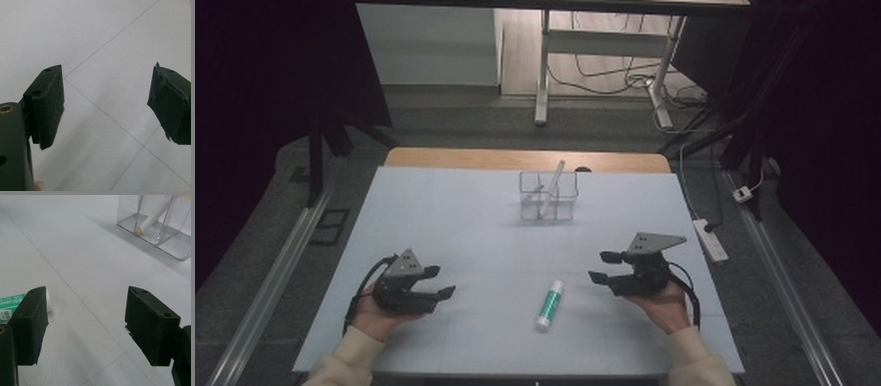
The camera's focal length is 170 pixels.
Pixel <58, 318> is at a depth of 189 millimeters.
The estimated depth of pixel <93, 312> from the camera is 196 millimeters.
Going straight from the white stick @ <154, 216> to pixel <112, 308> covers 138 millimeters.
